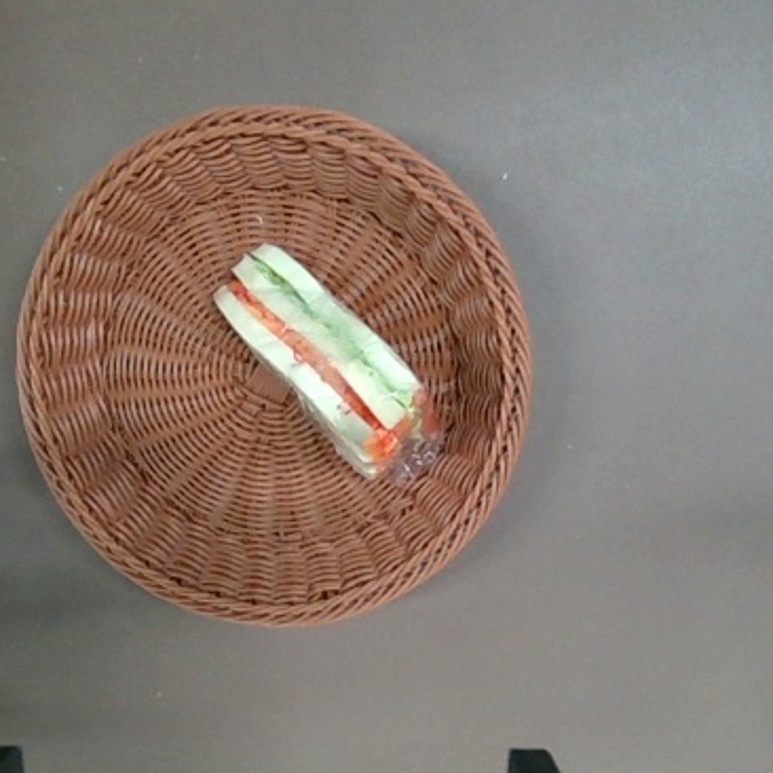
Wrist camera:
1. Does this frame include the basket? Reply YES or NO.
YES
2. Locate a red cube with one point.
red cube not found
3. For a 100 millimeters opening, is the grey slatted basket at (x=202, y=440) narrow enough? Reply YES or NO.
no grey slatted basket in this image
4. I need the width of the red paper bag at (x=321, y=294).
no red paper bag visible
